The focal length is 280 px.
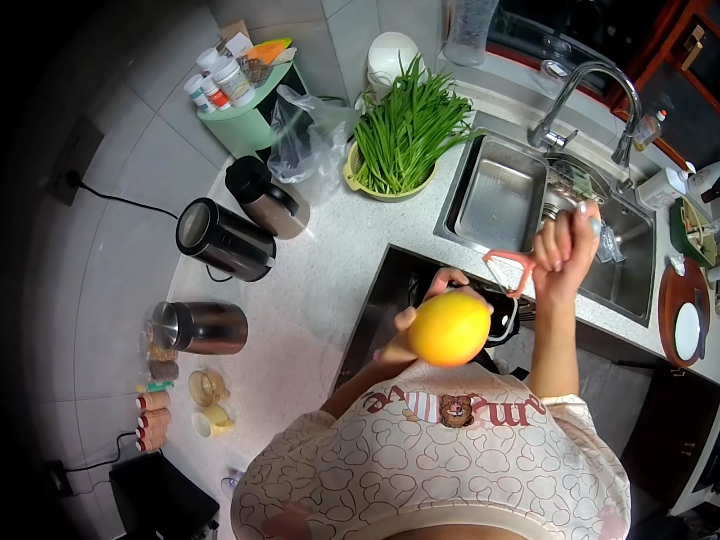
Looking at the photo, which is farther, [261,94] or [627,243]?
[627,243]

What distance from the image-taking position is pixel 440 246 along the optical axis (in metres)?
0.66

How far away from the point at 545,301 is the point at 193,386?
0.85m

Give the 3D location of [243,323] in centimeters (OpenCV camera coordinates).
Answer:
(-31.8, 14.2, 69.4)

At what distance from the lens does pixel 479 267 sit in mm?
640

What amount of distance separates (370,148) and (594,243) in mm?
568

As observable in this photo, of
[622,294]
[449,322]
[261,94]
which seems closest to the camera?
[449,322]

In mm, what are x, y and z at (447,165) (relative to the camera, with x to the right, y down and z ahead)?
(240, -296, 711)

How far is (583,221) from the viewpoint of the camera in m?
0.19

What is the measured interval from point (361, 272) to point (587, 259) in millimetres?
524

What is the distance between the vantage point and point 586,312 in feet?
1.83

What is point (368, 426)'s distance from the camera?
0.23m

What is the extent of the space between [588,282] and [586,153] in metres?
0.49

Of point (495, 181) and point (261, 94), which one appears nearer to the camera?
point (261, 94)

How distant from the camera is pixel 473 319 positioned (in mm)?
255

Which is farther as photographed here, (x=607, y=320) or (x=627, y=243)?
(x=627, y=243)

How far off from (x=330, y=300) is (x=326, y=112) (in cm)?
43.6

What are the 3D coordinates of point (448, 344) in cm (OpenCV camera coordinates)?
(8.6, 7.4, 25.6)

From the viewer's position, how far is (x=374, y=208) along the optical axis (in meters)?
0.71

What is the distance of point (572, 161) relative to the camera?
65.7 centimetres

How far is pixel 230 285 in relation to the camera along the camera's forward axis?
0.75 m

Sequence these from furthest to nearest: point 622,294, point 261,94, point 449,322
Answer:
point 622,294 > point 261,94 > point 449,322

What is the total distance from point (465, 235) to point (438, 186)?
0.510 ft
